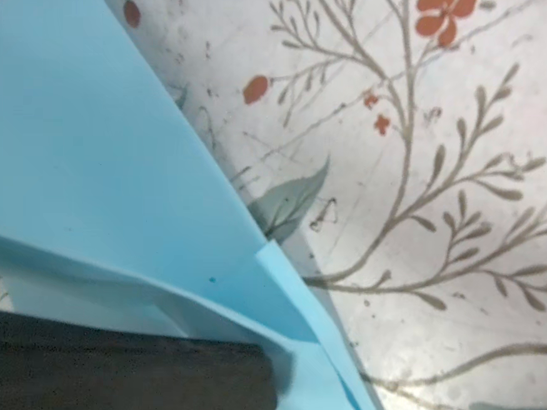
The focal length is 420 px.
Operator: Say which is more distant from the camera: the surface at (322, 285) or the surface at (205, 61).
Robot: the surface at (205, 61)
Operator: How far does the camera sit from the surface at (383, 87)?
Robot: roughly 9.4 cm
Operator: Need depth of the surface at (209, 363) from the camera.
Robot: roughly 9.6 cm
Operator: What distance separates the surface at (302, 359) from the camera?
Robot: roughly 10.3 cm
